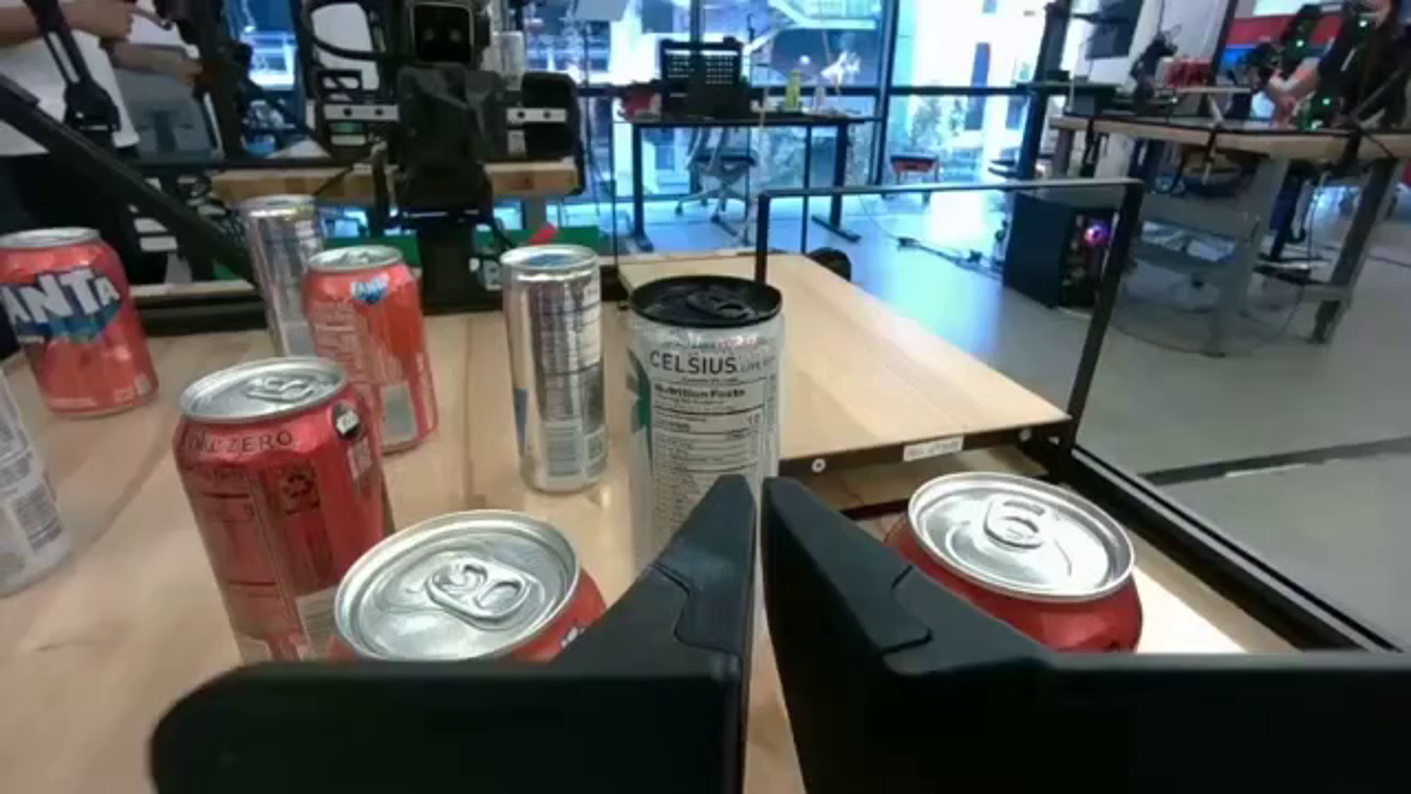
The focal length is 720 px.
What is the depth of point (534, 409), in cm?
40.0
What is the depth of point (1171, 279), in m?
3.431
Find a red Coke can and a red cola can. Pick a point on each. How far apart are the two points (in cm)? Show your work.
Red Coke can: pixel (360, 283), depth ≈ 41.1 cm
Red cola can: pixel (67, 296), depth ≈ 47.5 cm
Offset across the image ≈ 22.8 cm
Depth offset = 47.5 - 41.1 = 6.4 cm
Total distance = √(offset across the image² + depth offset²) = √(22.8² + 6.4²) = 23.7 cm
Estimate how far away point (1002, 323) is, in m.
2.910
